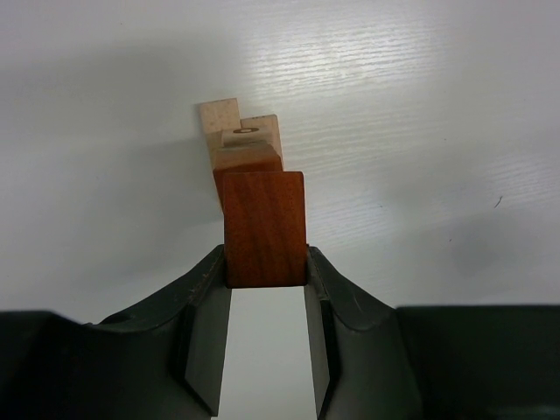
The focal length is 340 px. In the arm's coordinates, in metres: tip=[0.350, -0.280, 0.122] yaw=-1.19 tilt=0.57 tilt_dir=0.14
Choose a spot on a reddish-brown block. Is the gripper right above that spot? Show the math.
Reddish-brown block: pixel (263, 201)
Where the gripper would land: (267, 253)
Gap right in the picture ≈ -0.002 m
Gap up in the picture ≈ 0.028 m
Picture right, in the arm's axes = (cos(yaw), sin(yaw)) = (cos(-1.19), sin(-1.19)) = (0.372, -0.928)
Picture up, in the arm's axes = (-sin(yaw), cos(yaw)) = (0.928, 0.372)
Move = gap right * picture right + gap up * picture up = -0.002 * (0.372, -0.928) + 0.028 * (0.928, 0.372) = (0.025, 0.012) m
Goal = tip + move = (0.350, -0.280) + (0.025, 0.012) = (0.375, -0.268) m
Length of the move = sqrt(0.025^2 + 0.012^2) = 0.028 m
Lined up (within 0.02 m)? 0.028 >= 0.02, so no
